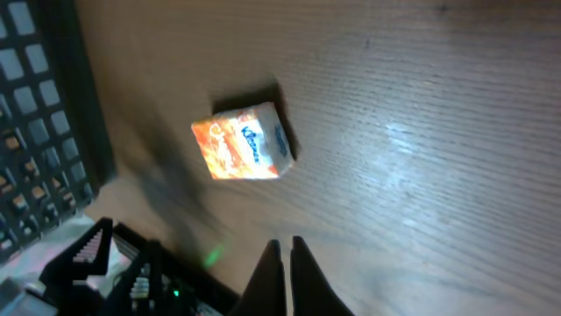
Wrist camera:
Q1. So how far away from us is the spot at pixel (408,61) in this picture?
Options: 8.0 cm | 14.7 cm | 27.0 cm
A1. 14.7 cm

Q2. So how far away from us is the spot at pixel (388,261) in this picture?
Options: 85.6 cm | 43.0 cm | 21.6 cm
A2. 21.6 cm

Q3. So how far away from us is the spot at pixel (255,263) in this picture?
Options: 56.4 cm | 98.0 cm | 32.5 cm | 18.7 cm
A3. 32.5 cm

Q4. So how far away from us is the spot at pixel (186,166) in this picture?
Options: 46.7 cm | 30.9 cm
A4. 30.9 cm

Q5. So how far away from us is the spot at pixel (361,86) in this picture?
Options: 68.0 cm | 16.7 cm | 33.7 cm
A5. 16.7 cm

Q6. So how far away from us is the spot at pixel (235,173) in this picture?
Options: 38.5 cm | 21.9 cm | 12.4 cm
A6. 21.9 cm

